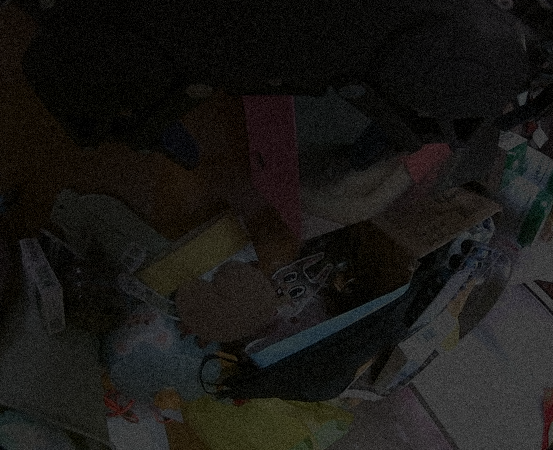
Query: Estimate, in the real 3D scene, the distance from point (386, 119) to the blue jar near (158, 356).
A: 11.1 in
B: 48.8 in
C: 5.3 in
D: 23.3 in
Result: A
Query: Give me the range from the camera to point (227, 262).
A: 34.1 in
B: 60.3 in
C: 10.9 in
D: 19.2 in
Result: C
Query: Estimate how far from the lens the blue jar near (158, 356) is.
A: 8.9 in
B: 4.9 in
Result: A
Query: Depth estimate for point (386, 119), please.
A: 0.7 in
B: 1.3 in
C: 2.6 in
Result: C
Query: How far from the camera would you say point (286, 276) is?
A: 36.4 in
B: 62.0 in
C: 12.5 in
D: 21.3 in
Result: C
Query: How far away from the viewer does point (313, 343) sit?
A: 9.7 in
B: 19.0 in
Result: A
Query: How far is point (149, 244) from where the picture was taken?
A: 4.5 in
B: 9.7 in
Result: B
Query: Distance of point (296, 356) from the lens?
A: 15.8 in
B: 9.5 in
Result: B
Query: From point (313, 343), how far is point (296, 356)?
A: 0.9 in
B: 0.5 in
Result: A
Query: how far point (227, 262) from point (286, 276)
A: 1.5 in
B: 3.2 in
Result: B
